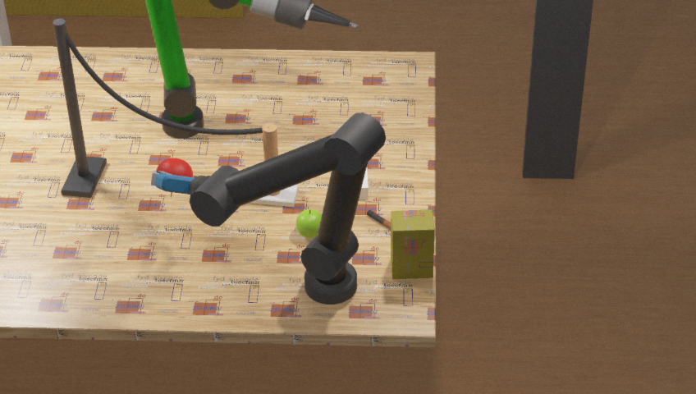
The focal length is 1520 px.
Looking at this photo, what's the depth of the box at (x=412, y=244)? (in feet) No need to be exact. Just the number.

10

The box at (x=412, y=244) is how far from point (x=465, y=23)? (in feet) No need to be exact. Just the number.

8

In this photo, does point (x=402, y=254) lie less than 14 feet from the point the shot was taken from? Reply YES or NO.

YES

